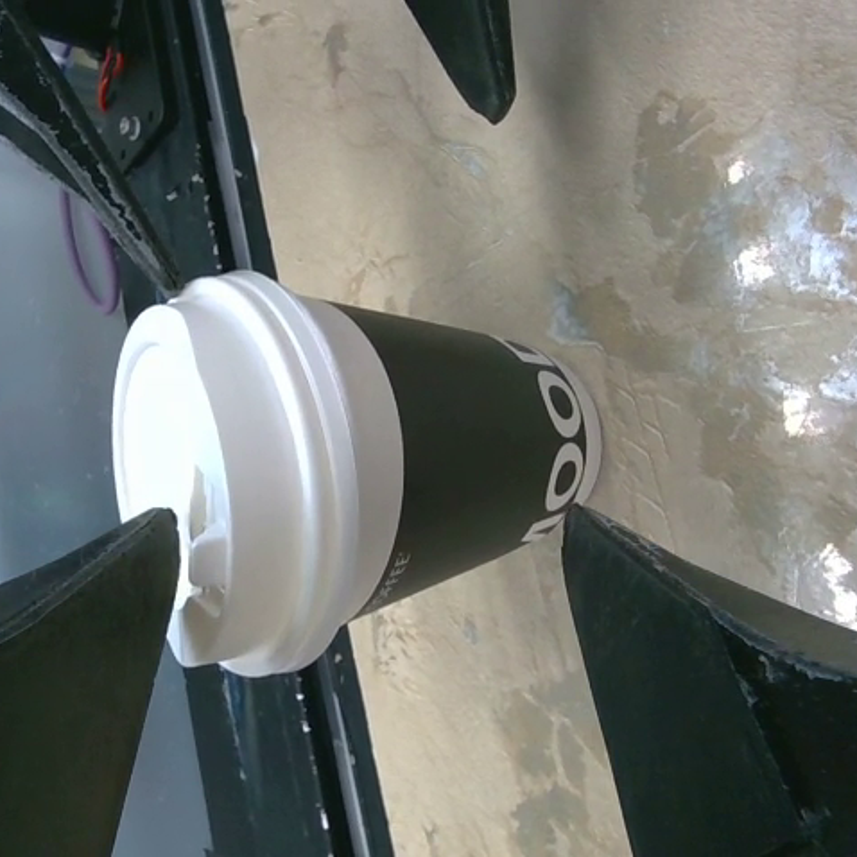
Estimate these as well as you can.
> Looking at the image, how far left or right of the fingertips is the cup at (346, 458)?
left by 0.004 m
